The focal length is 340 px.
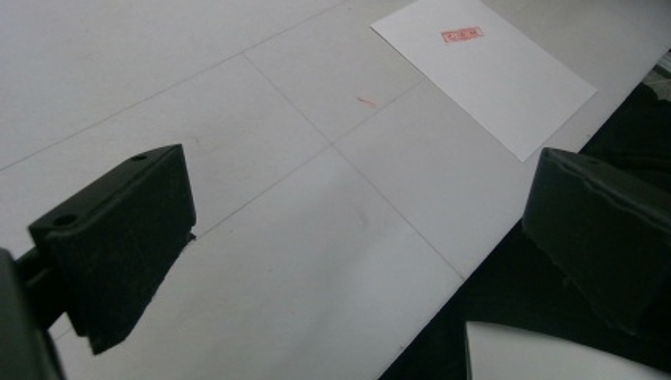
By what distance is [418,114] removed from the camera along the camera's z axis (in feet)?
0.752

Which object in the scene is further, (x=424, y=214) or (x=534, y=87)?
(x=534, y=87)

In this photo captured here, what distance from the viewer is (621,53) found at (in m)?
0.289

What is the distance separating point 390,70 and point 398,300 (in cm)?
15.6

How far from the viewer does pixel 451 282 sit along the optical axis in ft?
0.602

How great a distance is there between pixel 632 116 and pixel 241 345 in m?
0.338

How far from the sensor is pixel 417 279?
7.14 inches

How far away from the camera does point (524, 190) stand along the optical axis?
216 mm

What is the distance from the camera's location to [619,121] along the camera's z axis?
0.887 ft

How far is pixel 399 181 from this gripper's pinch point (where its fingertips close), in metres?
0.104

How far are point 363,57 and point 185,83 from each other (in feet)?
0.395

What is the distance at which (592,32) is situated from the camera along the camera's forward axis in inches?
11.62

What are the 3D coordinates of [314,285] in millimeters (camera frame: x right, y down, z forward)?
(-11, 48, 172)

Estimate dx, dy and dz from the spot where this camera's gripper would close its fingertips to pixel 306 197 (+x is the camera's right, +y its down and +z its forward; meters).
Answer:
(-0.021, 0.008, 0.085)

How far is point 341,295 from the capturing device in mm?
172

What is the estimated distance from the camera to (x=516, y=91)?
0.252 meters

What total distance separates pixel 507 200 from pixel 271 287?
0.490 ft

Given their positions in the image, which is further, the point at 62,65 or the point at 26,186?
the point at 62,65

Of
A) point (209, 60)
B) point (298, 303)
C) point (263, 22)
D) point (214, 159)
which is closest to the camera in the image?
point (298, 303)

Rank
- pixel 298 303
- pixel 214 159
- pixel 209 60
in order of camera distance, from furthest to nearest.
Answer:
pixel 209 60
pixel 214 159
pixel 298 303

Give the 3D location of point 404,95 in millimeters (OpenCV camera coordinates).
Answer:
(47, -65, 235)

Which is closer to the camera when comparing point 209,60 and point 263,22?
point 209,60

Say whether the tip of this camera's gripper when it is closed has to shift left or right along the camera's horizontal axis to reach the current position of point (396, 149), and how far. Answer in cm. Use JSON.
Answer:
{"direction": "right", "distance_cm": 3.3}

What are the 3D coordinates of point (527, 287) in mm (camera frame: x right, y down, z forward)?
(115, 58, 205)

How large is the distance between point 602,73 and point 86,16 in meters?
0.383

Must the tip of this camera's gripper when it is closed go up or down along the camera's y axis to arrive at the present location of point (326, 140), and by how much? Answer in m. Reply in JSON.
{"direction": "up", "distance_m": 0.026}

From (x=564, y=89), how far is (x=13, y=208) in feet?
1.168
